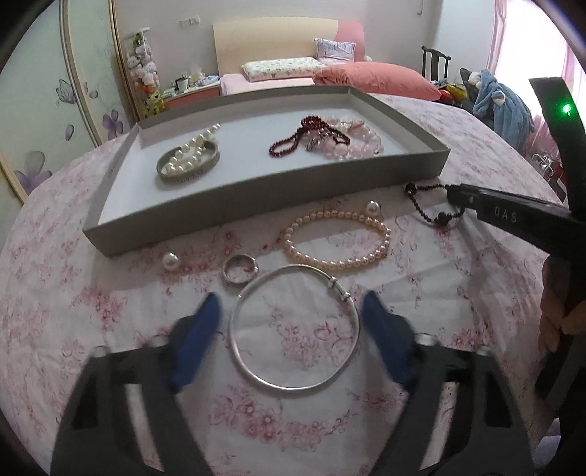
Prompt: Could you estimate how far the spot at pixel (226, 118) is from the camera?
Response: 10.4 in.

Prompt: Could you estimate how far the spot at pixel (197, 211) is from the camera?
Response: 5.4 in.

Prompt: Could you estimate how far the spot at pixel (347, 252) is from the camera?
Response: 5.6 in.

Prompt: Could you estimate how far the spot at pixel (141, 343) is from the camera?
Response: 4.0 in.

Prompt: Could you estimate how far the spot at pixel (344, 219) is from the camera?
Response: 6.2 in.

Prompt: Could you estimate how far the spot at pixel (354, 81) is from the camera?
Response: 36.2 in.

